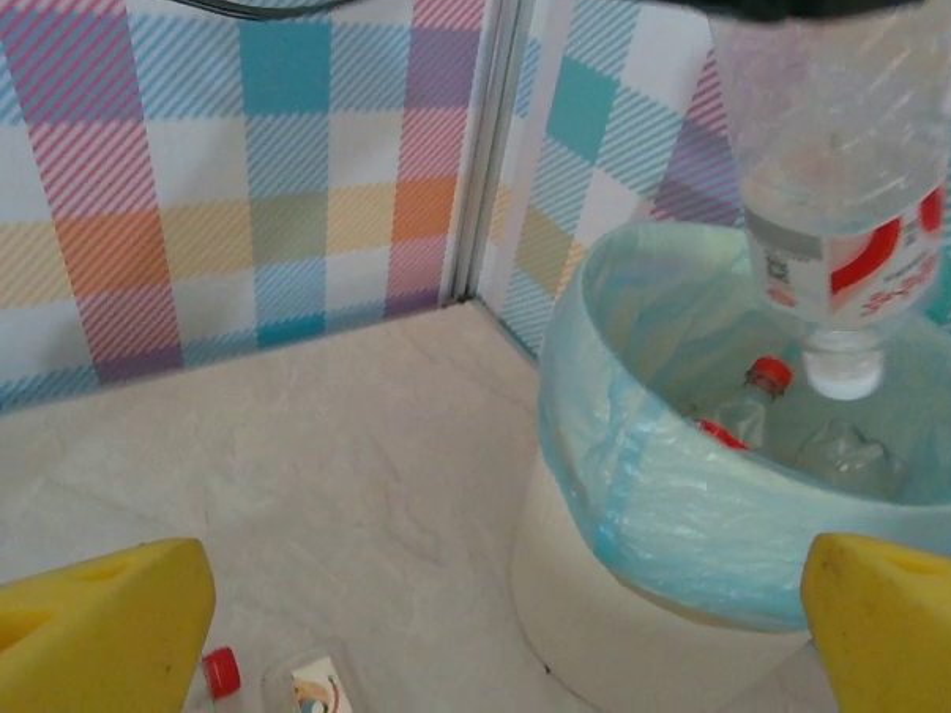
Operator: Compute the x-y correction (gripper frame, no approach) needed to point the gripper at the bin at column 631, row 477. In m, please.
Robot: right: 0.064 meters, down: 0.126 meters
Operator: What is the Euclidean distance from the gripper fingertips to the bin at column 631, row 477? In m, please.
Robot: roughly 0.228 meters
